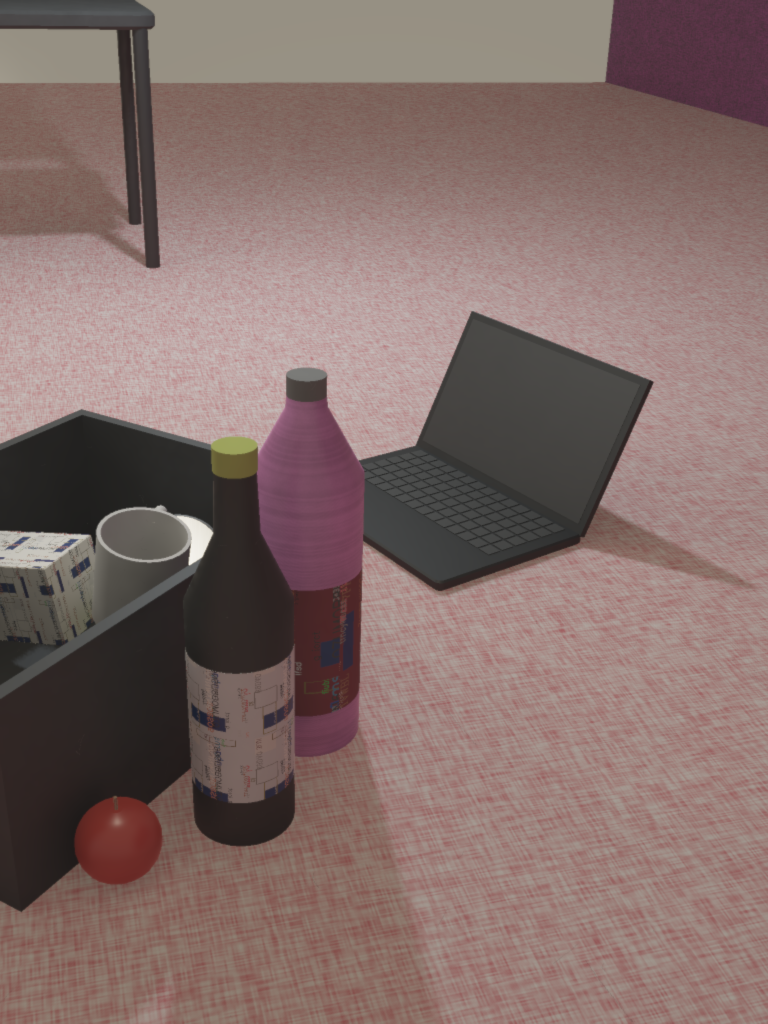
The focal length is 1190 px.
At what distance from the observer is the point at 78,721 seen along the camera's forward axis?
810 mm

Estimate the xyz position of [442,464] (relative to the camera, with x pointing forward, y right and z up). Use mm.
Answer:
(1472, 72, 59)

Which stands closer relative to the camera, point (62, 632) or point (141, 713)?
point (141, 713)

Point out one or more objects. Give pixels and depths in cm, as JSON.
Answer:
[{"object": "bottle", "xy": [317, 557], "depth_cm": 88.7}]

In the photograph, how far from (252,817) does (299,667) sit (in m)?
0.124

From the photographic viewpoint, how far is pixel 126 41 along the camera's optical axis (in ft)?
8.132

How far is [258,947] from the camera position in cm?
78.5

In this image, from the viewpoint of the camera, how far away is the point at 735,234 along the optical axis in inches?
107.61

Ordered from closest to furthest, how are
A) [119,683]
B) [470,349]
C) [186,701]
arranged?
[119,683] → [186,701] → [470,349]

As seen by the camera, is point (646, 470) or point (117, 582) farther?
point (646, 470)

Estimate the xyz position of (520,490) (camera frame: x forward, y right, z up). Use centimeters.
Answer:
(138.6, 15.9, 2.5)

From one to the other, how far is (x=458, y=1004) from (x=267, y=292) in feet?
5.336

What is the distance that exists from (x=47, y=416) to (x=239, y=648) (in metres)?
0.917

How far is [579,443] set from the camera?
1.336 metres

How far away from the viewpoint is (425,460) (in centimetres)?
148.2

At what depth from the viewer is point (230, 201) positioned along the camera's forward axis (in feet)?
9.504

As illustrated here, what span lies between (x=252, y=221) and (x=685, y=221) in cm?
102.6

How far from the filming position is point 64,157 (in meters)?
3.366
